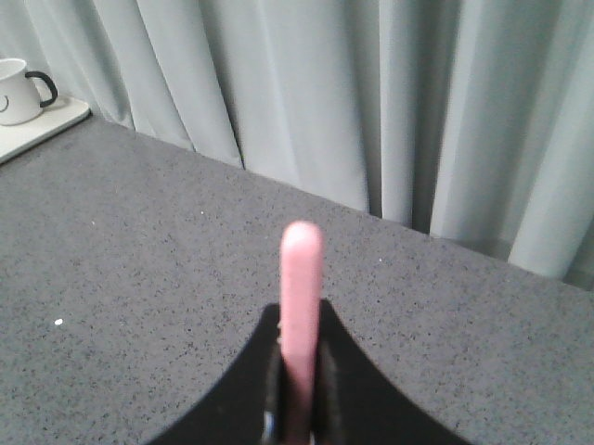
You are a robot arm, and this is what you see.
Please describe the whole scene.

A speckled dark grey surface stretches back to a pale grey curtain. At the upper left, a white mug with a dark handle sits on something flat and white. A pink finger-like part with a black section around its lower half sticks up from the bottom of the view.

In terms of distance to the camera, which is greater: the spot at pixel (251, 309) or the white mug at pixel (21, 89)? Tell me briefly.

That's the white mug at pixel (21, 89).

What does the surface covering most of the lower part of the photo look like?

It is a flat, dark grey surface with small light speckles.

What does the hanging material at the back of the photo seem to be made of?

Fabric

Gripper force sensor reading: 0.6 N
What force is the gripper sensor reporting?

The gripper sensor is reporting a force of 0.6 N.

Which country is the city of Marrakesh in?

Morocco

